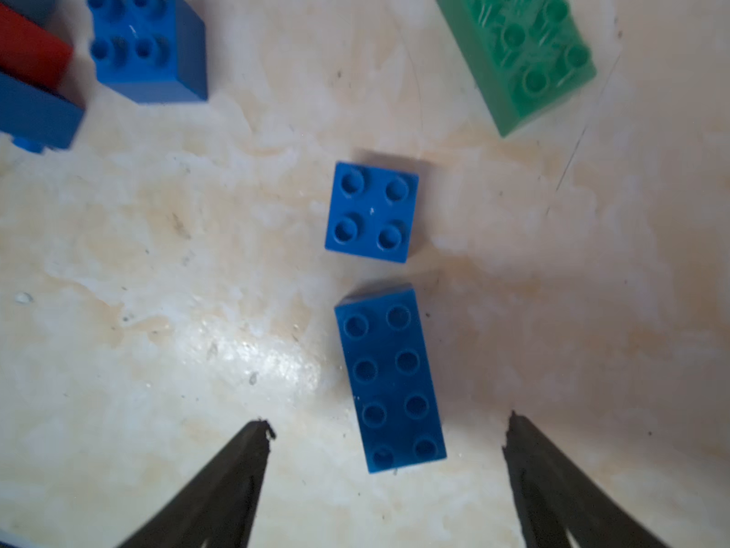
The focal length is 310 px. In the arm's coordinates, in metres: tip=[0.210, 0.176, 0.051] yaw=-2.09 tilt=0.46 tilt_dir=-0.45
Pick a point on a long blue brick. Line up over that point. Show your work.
Long blue brick: at (390, 379)
Spot straight below the gripper: (386, 409)
Offset right in the image ≈ 0.001 m
Offset up in the image ≈ 0.011 m
Image right, in the arm's axes = (cos(yaw), sin(yaw)) = (cos(-2.09), sin(-2.09)) = (-0.496, -0.868)
Image up, in the arm's axes = (-sin(yaw), cos(yaw)) = (0.868, -0.496)
Move = offset right × image right + offset up × image up = 0.001 × (-0.496, -0.868) + 0.011 × (0.868, -0.496) = (0.009, -0.006) m
New position = tip + move = (0.210, 0.176) + (0.009, -0.006) = (0.219, 0.170) m
Length of the move = √(0.009² + (-0.006)²) = 0.011 m
Lined up already (within 0.02 m)? 0.011 < 0.02, so yes
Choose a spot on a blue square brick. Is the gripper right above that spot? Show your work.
Blue square brick: at (371, 212)
Spot straight below the gripper: (386, 409)
Offset right in the image ≈ -0.006 m
Offset up in the image ≈ 0.071 m
Image right, in the arm's axes = (cos(yaw), sin(yaw)) = (cos(-2.09), sin(-2.09)) = (-0.496, -0.868)
Image up, in the arm's axes = (-sin(yaw), cos(yaw)) = (0.868, -0.496)
Move = offset right × image right + offset up × image up = -0.006 × (-0.496, -0.868) + 0.071 × (0.868, -0.496) = (0.065, -0.030) m
New position = tip + move = (0.210, 0.176) + (0.065, -0.030) = (0.275, 0.146) m
Length of the move = √(0.065² + (-0.030)²) = 0.072 m
Lined up (within 0.02 m)? 0.072 ≥ 0.02, so no
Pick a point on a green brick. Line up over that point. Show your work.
Green brick: at (526, 56)
Spot straight below the gripper: (386, 409)
Offset right in the image ≈ 0.050 m
Offset up in the image ≈ 0.124 m
Image right, in the arm's axes = (cos(yaw), sin(yaw)) = (cos(-2.09), sin(-2.09)) = (-0.496, -0.868)
Image up, in the arm's axes = (-sin(yaw), cos(yaw)) = (0.868, -0.496)
Move = offset right × image right + offset up × image up = 0.050 × (-0.496, -0.868) + 0.124 × (0.868, -0.496) = (0.083, -0.105) m
New position = tip + move = (0.210, 0.176) + (0.083, -0.105) = (0.293, 0.071) m
Length of the move = √(0.083² + (-0.105)²) = 0.134 m
Lined up already (within 0.02 m)? 0.134 ≥ 0.02, so no
